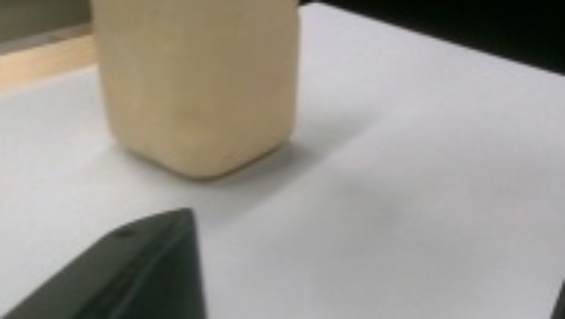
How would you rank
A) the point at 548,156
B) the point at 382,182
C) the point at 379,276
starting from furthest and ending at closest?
1. the point at 548,156
2. the point at 382,182
3. the point at 379,276

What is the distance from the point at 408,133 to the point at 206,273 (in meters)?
0.18

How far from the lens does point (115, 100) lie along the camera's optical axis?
34.6cm

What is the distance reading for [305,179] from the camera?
1.150 feet

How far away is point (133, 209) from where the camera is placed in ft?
1.05

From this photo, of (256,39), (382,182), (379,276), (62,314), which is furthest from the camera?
(382,182)

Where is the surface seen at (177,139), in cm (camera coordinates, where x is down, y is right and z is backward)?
(-1.0, -5.0, -32.9)

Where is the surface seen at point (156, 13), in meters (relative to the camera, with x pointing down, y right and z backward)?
(-0.065, -0.054, -0.302)

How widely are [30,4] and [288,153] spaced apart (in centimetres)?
141.6

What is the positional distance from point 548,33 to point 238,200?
0.66 metres

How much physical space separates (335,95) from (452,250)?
18.4 centimetres

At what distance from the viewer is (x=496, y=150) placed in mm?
389

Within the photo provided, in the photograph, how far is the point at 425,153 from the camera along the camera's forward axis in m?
0.38

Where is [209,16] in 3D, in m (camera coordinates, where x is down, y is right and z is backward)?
(-0.064, -0.031, -0.298)

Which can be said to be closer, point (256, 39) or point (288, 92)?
point (256, 39)

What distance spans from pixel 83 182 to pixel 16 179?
1.21 inches

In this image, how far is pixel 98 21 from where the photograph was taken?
0.33 metres

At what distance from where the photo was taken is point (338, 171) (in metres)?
0.36

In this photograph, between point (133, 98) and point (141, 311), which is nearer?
point (141, 311)

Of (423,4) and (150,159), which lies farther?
(423,4)

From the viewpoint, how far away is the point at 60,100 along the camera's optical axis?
0.42 metres

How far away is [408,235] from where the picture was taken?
308mm

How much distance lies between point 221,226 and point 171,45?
0.09 meters
